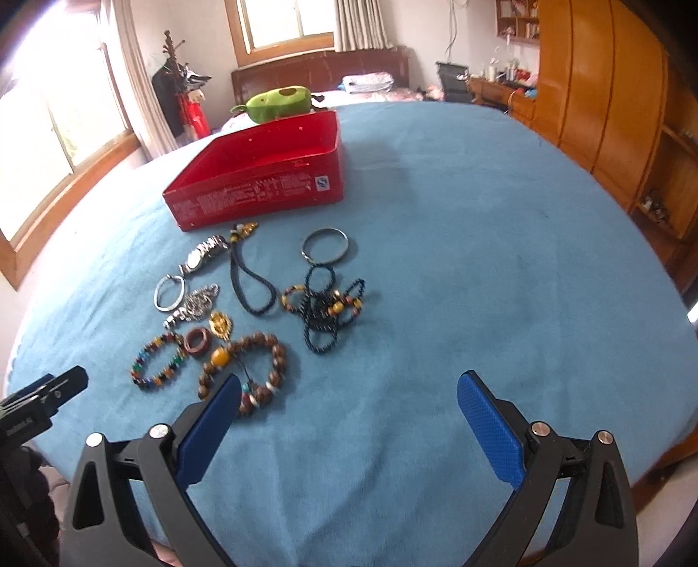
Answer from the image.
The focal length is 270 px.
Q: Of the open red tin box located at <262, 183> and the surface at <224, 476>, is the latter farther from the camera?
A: no
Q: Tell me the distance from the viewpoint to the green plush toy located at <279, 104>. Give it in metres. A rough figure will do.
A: 0.55 m
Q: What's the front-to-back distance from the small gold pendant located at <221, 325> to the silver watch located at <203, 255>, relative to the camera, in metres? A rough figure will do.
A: 0.05 m
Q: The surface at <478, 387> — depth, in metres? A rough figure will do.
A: 0.09 m
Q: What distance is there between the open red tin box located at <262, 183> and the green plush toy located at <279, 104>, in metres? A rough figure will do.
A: 0.46 m
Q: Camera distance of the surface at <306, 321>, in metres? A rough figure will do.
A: 0.22 m
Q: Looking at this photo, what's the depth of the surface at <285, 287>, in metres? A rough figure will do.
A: 0.25 m
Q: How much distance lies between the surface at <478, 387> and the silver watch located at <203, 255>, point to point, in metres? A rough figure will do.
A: 0.30 m
